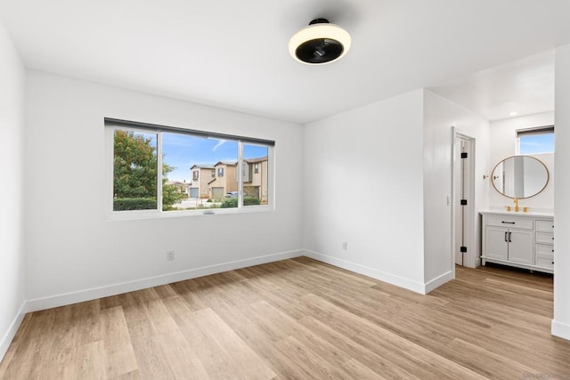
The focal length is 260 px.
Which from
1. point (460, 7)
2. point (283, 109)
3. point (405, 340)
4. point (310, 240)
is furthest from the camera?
point (310, 240)

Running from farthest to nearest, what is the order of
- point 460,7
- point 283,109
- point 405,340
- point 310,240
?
point 310,240 → point 283,109 → point 405,340 → point 460,7

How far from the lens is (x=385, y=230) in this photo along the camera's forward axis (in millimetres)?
3543

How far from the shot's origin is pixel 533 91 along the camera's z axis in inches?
125

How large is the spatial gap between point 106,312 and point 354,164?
11.5 ft

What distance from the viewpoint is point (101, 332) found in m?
2.30

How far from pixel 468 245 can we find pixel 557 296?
212 cm

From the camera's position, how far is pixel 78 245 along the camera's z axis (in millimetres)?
2863

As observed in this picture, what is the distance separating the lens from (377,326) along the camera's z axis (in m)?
2.40

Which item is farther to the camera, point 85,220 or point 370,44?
point 85,220

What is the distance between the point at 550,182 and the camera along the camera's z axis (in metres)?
4.10

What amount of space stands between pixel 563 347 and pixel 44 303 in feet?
15.3

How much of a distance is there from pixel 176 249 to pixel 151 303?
79 centimetres

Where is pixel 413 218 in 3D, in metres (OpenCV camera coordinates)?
(1.57, 0.35, 3.24)

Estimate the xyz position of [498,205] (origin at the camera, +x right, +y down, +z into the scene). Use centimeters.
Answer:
(366, 26, 454)

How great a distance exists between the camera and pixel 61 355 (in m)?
1.99

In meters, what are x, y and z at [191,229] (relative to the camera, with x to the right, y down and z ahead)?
(-1.28, 0.54, 3.64)

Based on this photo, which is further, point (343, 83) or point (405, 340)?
point (343, 83)

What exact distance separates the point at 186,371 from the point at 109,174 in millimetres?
2372

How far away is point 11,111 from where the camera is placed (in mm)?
2164

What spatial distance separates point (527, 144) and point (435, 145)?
2.29 m

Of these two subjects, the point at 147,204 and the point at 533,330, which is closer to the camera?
the point at 533,330

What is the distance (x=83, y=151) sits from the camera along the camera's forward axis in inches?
114
